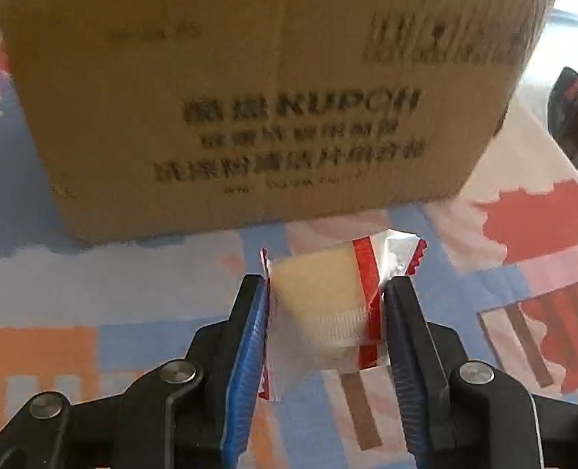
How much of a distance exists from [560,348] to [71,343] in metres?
0.26

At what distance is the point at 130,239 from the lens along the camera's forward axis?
0.23 meters

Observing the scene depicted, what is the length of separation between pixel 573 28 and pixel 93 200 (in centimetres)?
294.3

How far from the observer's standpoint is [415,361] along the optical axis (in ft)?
0.28

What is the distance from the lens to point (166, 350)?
20.4cm

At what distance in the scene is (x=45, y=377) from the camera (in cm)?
18.6

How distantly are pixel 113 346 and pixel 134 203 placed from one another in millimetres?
70

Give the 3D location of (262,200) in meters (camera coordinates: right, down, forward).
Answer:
(-0.013, -0.017, 0.229)

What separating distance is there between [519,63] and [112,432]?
213 mm

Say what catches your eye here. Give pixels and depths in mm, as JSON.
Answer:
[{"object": "snack packet", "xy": [332, 308], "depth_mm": 116}, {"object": "open cardboard box", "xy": [273, 59], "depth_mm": 156}]

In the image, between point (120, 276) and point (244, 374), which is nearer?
point (244, 374)

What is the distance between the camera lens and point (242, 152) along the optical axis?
7.69 inches

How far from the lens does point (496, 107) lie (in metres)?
0.21

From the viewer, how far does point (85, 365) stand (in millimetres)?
194

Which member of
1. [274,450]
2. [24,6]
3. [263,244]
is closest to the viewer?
[24,6]

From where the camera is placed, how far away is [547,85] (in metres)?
1.73

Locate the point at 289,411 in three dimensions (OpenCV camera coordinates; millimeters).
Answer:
(-1, 80, 192)

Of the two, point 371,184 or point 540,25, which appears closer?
point 540,25
